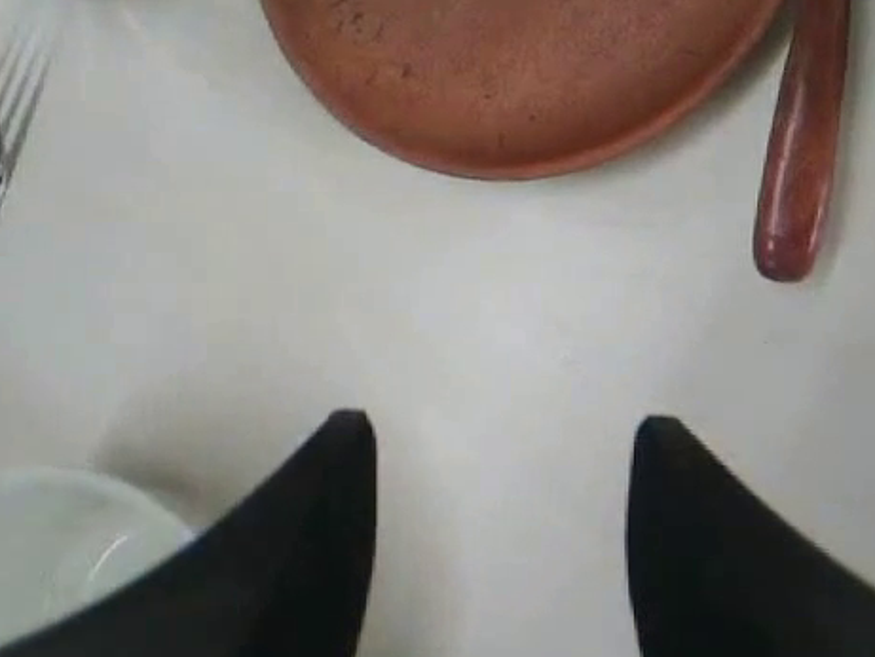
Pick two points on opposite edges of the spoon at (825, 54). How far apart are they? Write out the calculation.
Actual size ~ 1.4 cm
Endpoints: (789, 48), (849, 58)
Size in pixels = sqrt((849 - 789)**2 + (58 - 48)**2) = 61 px
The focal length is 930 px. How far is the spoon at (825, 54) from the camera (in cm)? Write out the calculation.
Distance from the camera = focal length * actual size / size in pixels = 930 * 1.4 / 61 = 21.3 cm
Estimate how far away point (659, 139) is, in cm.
24.3
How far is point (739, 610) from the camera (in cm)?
7.5
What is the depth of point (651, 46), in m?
0.231
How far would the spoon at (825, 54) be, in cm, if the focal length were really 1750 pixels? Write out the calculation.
Distance from the camera = focal length * actual size / size in pixels = 1750 * 1.4 / 61 = 40.2 cm
